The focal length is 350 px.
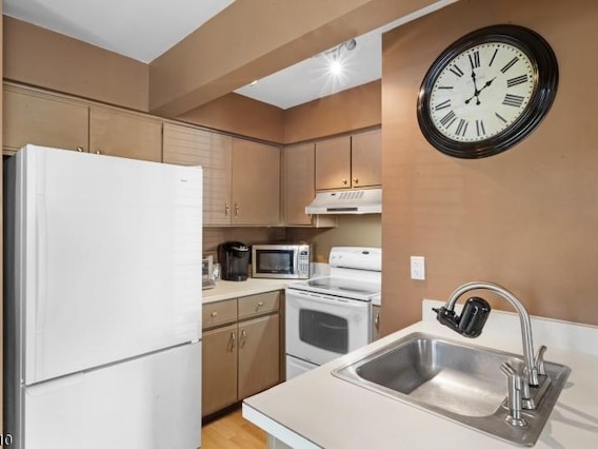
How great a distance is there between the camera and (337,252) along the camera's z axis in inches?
115

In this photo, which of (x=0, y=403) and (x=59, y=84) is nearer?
(x=0, y=403)

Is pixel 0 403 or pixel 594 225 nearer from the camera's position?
pixel 594 225

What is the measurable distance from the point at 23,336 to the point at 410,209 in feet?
5.79

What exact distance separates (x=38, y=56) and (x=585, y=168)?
257 centimetres

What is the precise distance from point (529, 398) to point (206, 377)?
6.35ft

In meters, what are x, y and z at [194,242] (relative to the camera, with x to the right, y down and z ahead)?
(-0.58, 0.10, 1.94)

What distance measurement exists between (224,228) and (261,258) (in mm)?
428

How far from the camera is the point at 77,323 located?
151 cm

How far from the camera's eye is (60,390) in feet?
4.84

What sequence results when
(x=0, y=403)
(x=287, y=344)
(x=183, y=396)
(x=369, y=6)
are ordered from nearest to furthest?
(x=369, y=6) → (x=0, y=403) → (x=183, y=396) → (x=287, y=344)

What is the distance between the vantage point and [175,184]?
6.09ft

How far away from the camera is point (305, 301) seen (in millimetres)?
2491

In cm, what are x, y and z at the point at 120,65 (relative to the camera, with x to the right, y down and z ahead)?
(-111, -98, 215)

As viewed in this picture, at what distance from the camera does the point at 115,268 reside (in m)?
1.63

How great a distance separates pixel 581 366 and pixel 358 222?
1946 millimetres

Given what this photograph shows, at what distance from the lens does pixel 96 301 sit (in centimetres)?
157

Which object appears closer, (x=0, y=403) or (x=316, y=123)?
(x=0, y=403)

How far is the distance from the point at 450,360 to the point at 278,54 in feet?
4.71

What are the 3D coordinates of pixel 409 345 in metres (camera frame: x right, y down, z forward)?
(0.42, 0.46, 1.35)

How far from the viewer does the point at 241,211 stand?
2909mm

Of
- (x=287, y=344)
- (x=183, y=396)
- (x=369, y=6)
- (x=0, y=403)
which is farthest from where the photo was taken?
(x=287, y=344)

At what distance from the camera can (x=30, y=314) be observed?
1.41 metres
